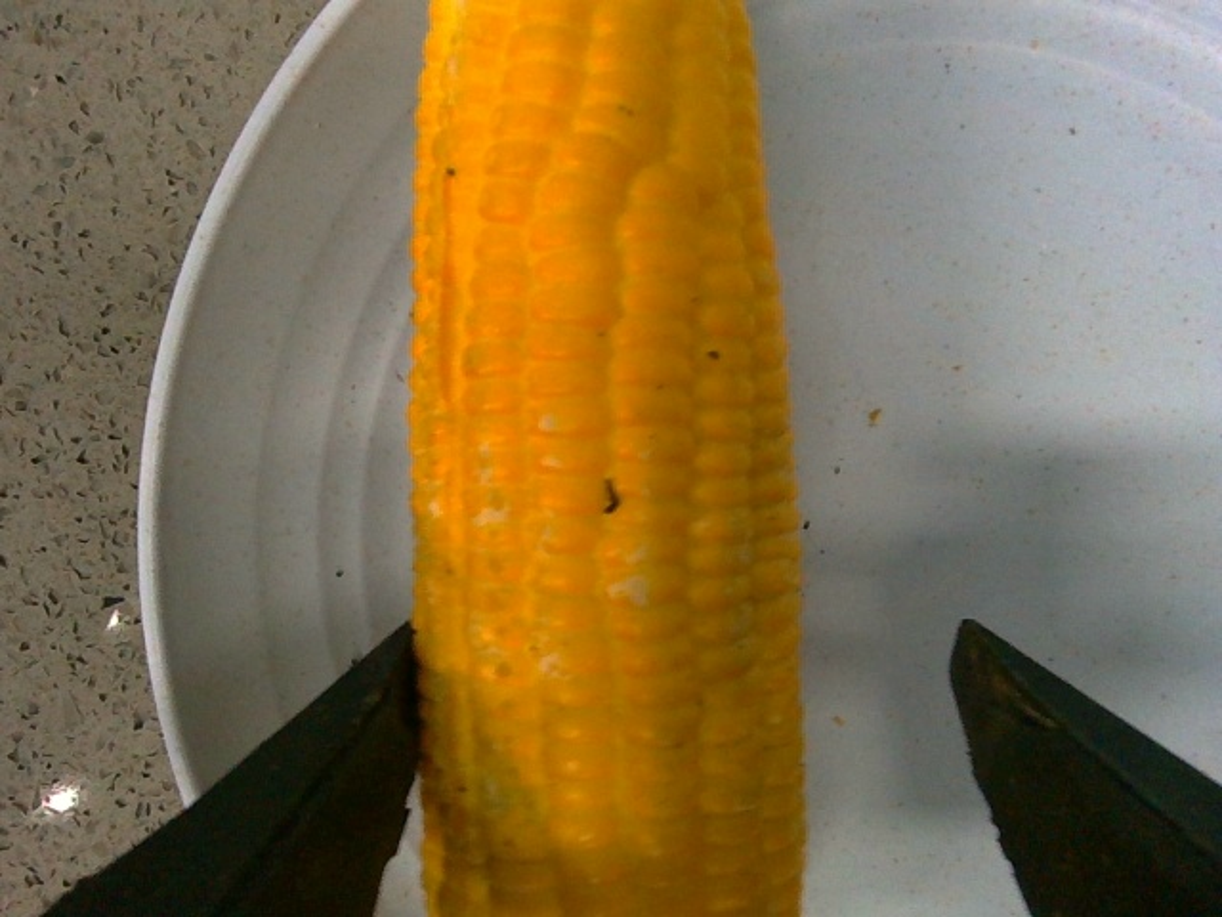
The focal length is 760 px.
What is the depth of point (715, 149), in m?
0.080
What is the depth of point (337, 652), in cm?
11.8
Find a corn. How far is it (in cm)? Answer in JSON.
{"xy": [602, 478], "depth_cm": 7.5}
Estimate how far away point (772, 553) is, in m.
0.084
